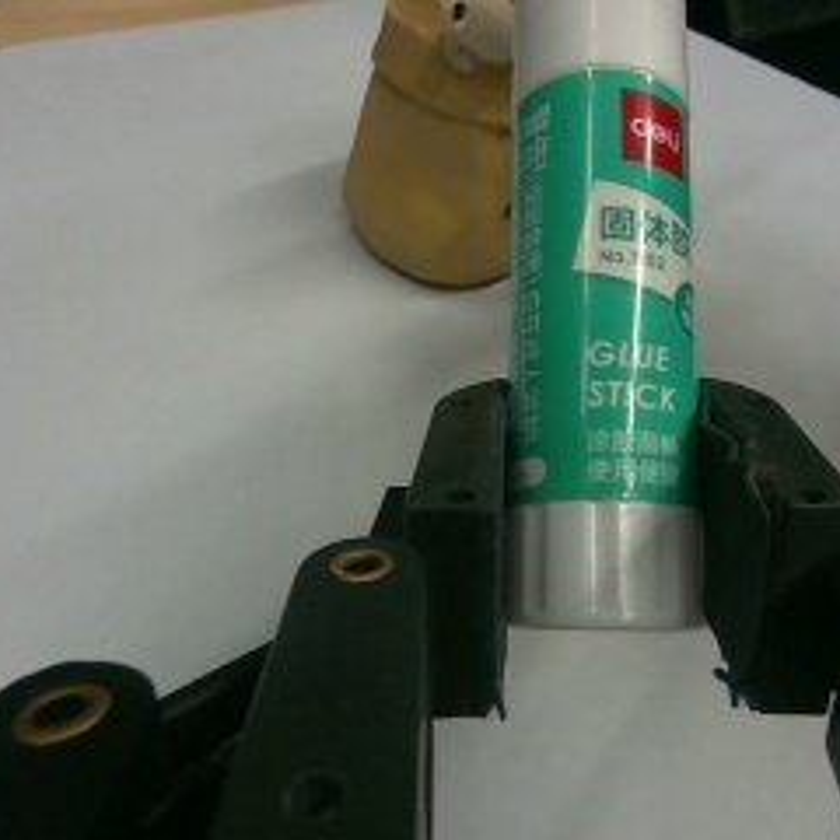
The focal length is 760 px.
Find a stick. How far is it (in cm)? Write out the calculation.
Location: (603, 316)
Edge pixels: (512, 315), (691, 315)
Apparent span = 691 - 512 = 179 px
Real span ≈ 2.0 cm
Distance = focal length · real span / apparent span = 760 · 2.0 / 179 = 8.5 cm
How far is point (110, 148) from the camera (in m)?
0.280
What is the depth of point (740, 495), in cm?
7.2
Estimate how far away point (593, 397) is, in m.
0.080
